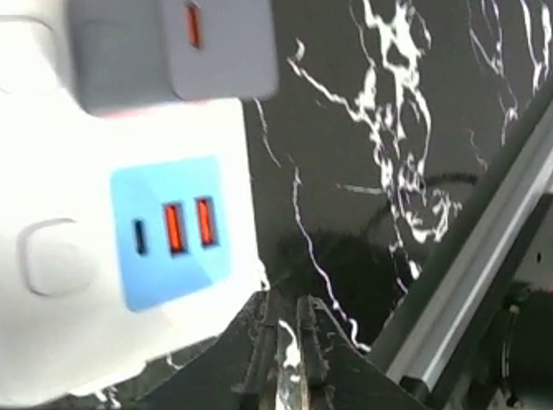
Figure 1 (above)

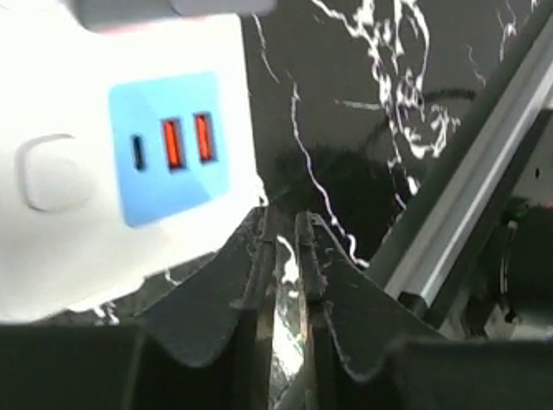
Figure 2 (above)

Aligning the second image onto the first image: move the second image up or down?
down
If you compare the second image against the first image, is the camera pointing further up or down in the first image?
up
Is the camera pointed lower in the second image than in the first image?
yes
